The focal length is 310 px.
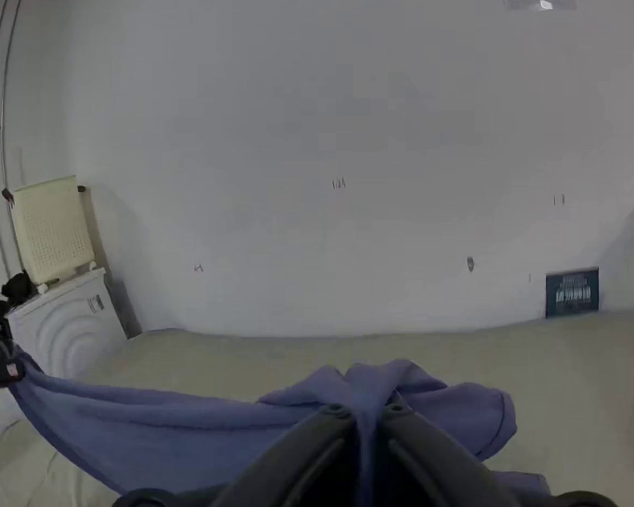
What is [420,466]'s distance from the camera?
60 mm

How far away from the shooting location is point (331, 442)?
0.07 meters

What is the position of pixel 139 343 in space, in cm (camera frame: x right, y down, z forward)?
(-79.6, 38.6, 120.6)

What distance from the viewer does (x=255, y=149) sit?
37.09 inches

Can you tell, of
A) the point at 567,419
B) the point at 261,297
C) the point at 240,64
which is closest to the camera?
the point at 567,419

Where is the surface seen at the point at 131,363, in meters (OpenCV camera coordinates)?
(-0.739, 0.416, 1.034)

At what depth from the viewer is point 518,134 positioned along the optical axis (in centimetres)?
63.7

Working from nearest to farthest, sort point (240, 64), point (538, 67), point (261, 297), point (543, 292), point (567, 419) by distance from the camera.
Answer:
1. point (567, 419)
2. point (538, 67)
3. point (543, 292)
4. point (240, 64)
5. point (261, 297)

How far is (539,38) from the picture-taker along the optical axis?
53.0 cm

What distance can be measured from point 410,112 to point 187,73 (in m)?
0.83

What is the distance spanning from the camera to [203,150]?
3.362 feet

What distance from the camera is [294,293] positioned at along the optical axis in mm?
1024

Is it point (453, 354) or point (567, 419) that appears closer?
point (567, 419)

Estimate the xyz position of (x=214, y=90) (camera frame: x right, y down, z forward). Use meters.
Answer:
(-0.373, -0.554, 0.948)

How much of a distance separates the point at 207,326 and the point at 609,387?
1.35 metres

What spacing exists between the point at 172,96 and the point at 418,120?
915 millimetres

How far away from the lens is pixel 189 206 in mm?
1115

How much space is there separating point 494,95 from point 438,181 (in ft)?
0.92

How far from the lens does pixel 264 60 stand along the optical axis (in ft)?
2.78

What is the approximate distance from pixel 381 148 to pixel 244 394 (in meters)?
0.75

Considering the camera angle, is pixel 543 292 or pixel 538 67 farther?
pixel 543 292

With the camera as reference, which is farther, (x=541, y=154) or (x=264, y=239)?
(x=264, y=239)

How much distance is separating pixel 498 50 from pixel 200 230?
1.13 m
